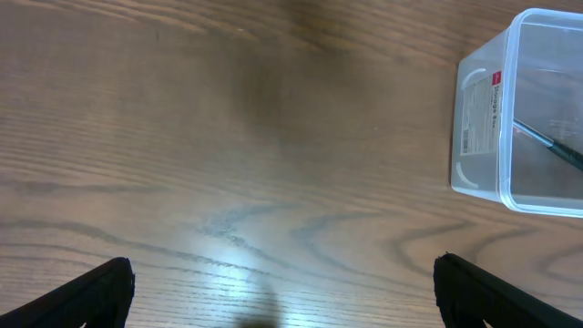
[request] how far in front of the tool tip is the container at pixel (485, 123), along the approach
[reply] 211 mm
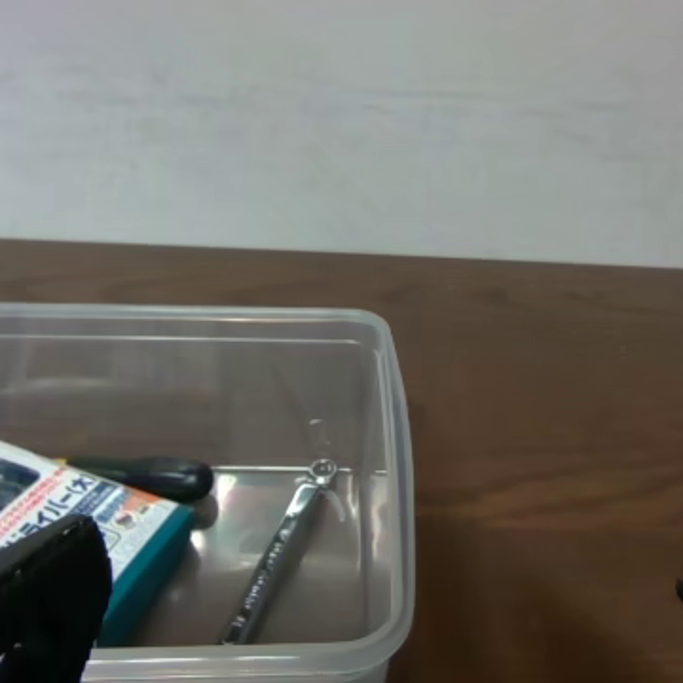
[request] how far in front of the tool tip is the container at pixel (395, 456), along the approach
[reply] 118 mm
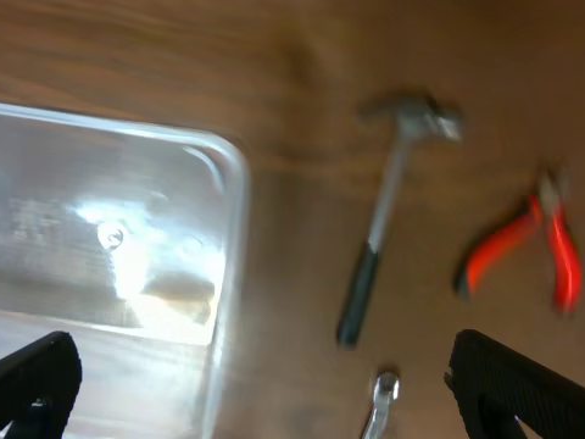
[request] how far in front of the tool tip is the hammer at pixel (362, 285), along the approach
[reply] 169 mm
